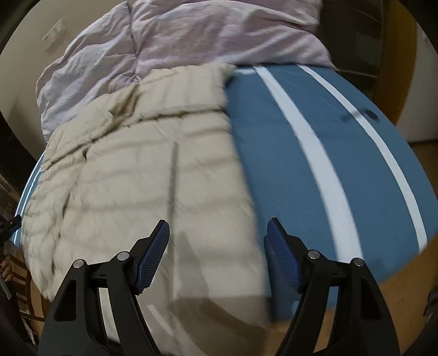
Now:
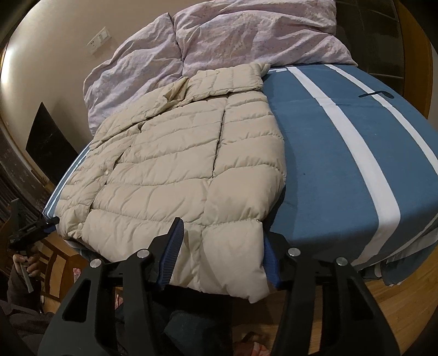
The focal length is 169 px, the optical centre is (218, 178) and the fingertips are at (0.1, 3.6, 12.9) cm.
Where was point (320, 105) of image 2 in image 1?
[295, 136]
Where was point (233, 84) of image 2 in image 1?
[189, 100]
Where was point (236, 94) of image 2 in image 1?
[192, 114]
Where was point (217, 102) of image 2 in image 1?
[169, 125]
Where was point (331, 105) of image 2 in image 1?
[308, 135]
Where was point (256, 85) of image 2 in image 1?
[216, 102]
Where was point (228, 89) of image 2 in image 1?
[183, 107]
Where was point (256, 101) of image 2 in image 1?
[216, 129]
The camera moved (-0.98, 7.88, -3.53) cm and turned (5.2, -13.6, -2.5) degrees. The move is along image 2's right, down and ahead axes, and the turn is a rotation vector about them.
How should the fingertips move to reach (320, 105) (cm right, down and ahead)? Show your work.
In image 1: (295, 136)
Lens distortion: too large to triangulate
Depth by eye ≈ 20.9 cm
Right of the camera ≈ 15.8 cm
Down from the camera ≈ -11.2 cm
From the fingertips = (right, down, depth) - fingertips = (15.8, -11.2, 20.9) - (0.1, 3.6, 12.9) = (15.7, -14.8, 8.0) cm
Between the fingers? no
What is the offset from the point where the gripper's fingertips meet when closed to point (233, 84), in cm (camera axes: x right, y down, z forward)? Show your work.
In image 1: (189, 100)
Lens distortion: too large to triangulate
Depth by eye ≈ 28.0 cm
Right of the camera ≈ 2.8 cm
Down from the camera ≈ -17.5 cm
From the fingertips = (right, down, depth) - fingertips = (2.8, -17.5, 28.0) - (0.1, 3.6, 12.9) = (2.7, -21.1, 15.1) cm
Between the fingers? no
